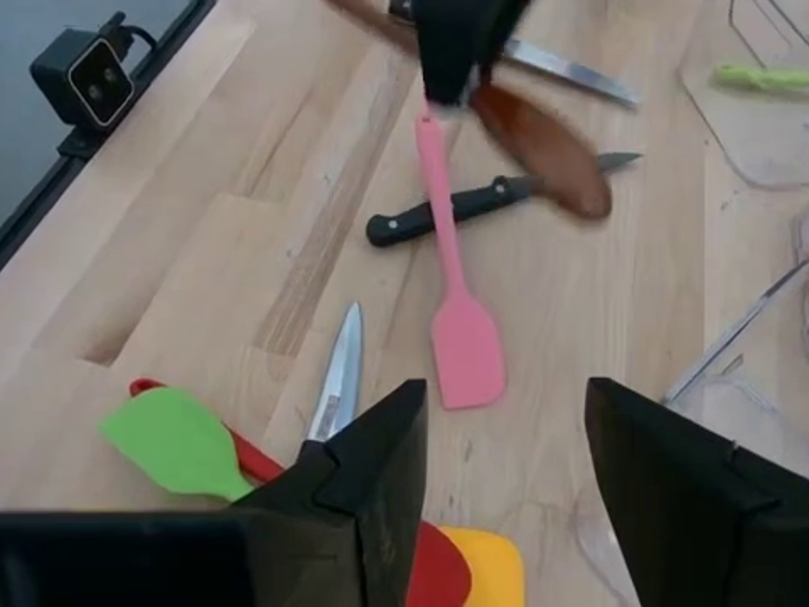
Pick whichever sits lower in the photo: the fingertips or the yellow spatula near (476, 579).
the yellow spatula near (476, 579)
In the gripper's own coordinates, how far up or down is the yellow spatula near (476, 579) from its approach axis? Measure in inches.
down by 6.2
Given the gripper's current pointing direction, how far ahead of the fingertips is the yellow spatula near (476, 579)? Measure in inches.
4.0
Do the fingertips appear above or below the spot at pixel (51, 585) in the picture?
above
